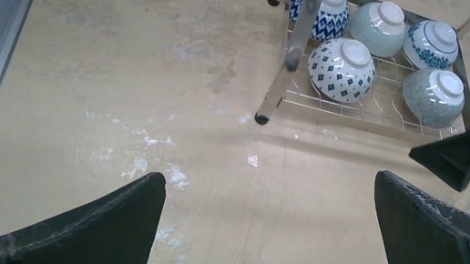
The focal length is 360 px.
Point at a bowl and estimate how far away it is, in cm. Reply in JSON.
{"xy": [342, 68], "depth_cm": 54.5}
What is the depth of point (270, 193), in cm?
51.5
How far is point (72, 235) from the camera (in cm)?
8.7
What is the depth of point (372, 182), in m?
0.581
